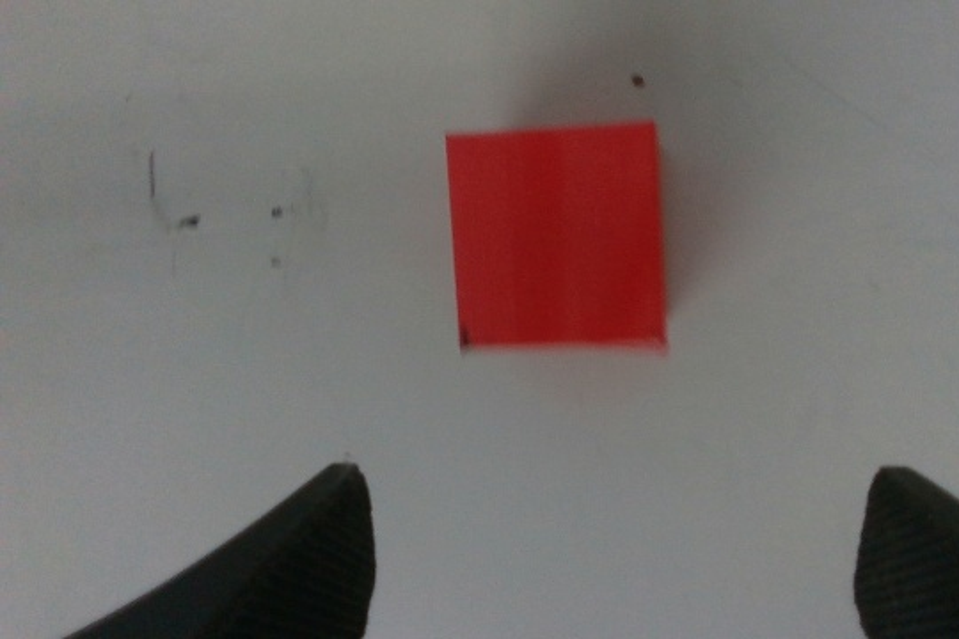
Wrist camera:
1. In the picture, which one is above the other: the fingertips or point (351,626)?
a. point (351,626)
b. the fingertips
b
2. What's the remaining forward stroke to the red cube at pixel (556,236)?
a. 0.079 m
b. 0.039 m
a
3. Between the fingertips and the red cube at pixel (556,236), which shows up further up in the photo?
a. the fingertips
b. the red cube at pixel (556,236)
b
